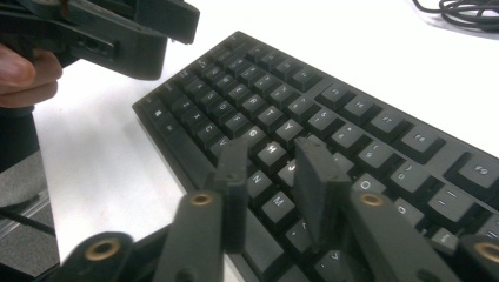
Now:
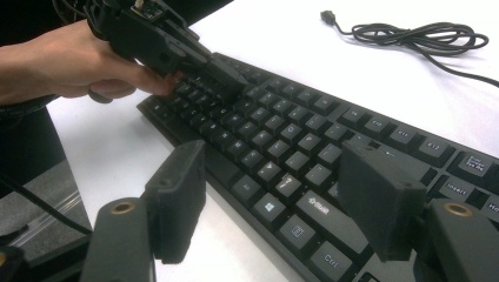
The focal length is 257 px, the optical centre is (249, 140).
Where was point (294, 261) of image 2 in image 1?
out of view
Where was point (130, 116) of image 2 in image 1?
[124, 117]
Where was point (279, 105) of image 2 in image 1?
[341, 133]
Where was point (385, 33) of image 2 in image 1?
[497, 13]
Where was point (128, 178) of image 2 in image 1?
[118, 218]
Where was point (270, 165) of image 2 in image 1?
[335, 253]
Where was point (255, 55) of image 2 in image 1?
[292, 37]
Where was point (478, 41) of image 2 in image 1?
out of view
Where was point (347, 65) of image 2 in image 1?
[434, 62]
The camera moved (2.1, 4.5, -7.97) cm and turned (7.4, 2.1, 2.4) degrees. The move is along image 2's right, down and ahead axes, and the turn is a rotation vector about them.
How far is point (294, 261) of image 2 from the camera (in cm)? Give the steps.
In image 1: out of view, so can't triangulate
Depth ≈ 14.2 cm
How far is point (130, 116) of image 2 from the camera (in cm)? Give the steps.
In image 1: (124, 117)
Lens distortion: small
Without the rotation = (124, 117) rotated by (-7.4, -2.1, -2.4) degrees = (112, 156)
Parallax in y = 156 − 116 = 40 px
Pixels from centre = 156 − 140 = 16 px
Depth = (focal length × move down − pixels from centre × move ahead) / parallax = (257 × 4.5 − 16 × (-7.97)) / 40 = (1156.5 − (-127.52)) / 40 = 1284.02 / 40 = 32.1 cm
